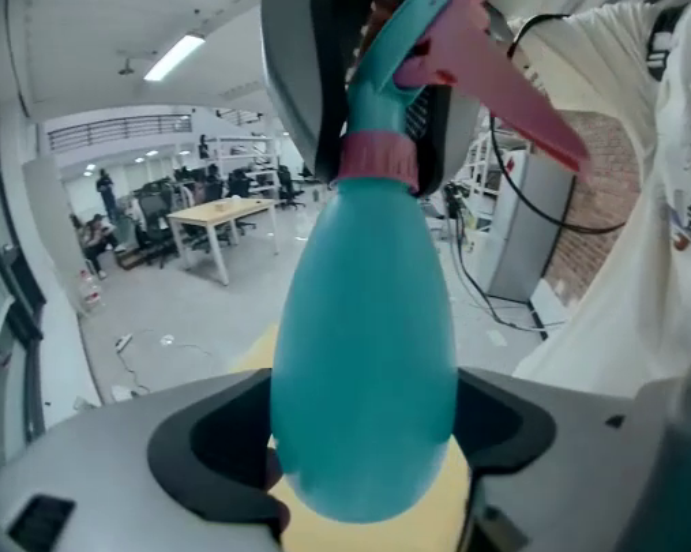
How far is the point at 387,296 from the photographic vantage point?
0.221ft

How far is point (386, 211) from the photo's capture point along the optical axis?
70mm

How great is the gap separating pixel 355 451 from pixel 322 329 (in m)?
0.049

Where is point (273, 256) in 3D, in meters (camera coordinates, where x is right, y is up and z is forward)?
(-0.986, 0.257, 2.734)

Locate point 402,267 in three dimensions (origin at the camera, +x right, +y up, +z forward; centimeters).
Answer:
(2.0, 0.3, 6.9)

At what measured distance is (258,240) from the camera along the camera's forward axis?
318.4 centimetres

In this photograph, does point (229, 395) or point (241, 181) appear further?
point (241, 181)

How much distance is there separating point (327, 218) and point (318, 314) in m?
0.036

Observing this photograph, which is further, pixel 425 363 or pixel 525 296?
pixel 525 296

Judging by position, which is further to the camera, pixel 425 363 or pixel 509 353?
pixel 509 353

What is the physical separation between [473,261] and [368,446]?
11.173ft

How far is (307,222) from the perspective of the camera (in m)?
3.959

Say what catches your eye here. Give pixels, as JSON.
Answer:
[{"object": "pink collar", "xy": [378, 154]}, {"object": "pink trigger", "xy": [513, 79]}]

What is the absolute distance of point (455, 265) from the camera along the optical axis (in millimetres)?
2495

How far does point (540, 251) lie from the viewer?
1630mm

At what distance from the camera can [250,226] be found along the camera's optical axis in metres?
3.699

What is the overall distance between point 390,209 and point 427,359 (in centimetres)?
5.6

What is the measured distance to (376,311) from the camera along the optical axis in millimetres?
67
